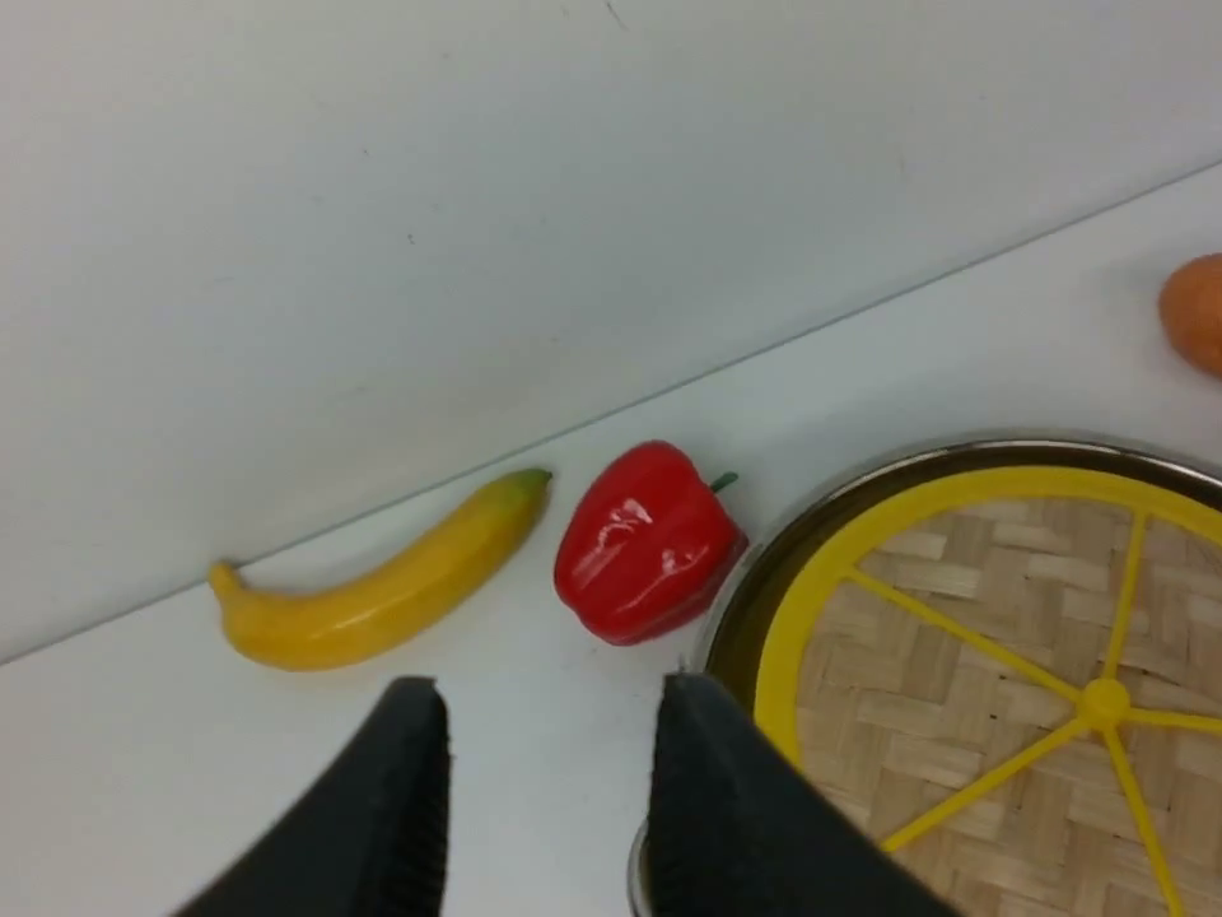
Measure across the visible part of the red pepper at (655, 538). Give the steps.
Real span ~ 8.4 cm
Opposite edges: (574, 610), (713, 488)
Span in the image = sqrt((713 - 574)**2 + (610 - 488)**2) = 185 px
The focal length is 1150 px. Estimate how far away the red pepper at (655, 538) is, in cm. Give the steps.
Distance from the camera = focal length * real span / span in the image = 1150 * 8.4 / 185 = 52.2 cm
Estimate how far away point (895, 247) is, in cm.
60.1
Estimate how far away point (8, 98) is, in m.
0.38
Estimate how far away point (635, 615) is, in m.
0.52
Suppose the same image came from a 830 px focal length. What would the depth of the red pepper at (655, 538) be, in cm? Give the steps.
Distance from the camera = focal length * real span / span in the image = 830 * 8.4 / 185 = 37.7 cm
